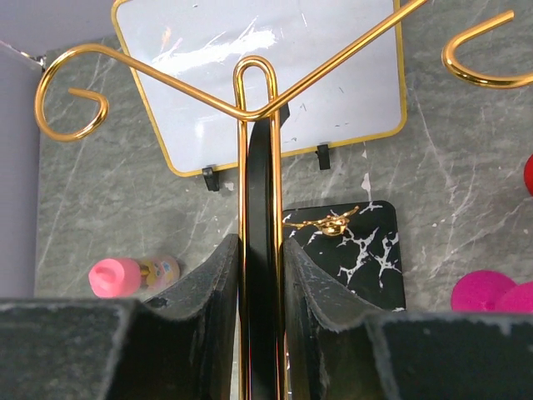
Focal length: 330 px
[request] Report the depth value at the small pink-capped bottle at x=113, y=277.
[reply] About 0.325 m from the camera.
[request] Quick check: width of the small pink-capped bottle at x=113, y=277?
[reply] Just about 0.035 m.
